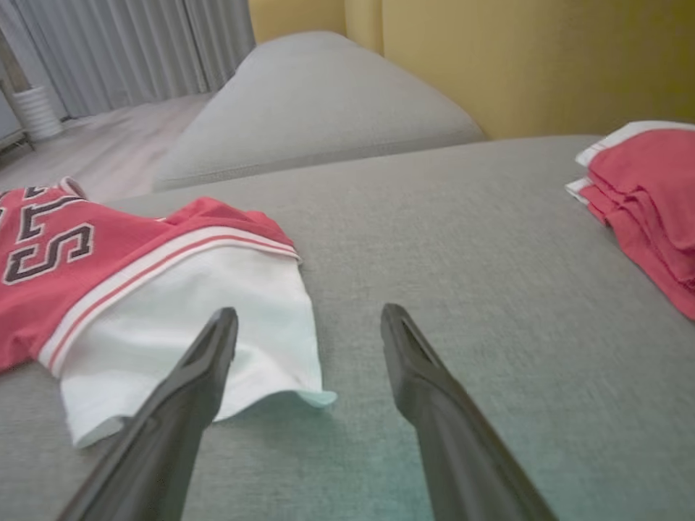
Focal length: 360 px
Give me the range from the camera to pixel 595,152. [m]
Around 0.272 m.

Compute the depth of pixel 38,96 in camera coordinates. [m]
Roughly 2.475 m from the viewpoint.

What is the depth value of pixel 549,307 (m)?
I'd estimate 0.186 m.

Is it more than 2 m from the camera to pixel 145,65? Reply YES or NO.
YES

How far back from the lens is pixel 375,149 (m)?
It's 0.550 m away.

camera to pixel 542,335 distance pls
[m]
Somewhere near 0.173 m.

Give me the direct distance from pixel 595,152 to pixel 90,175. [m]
I'd say 2.080 m.

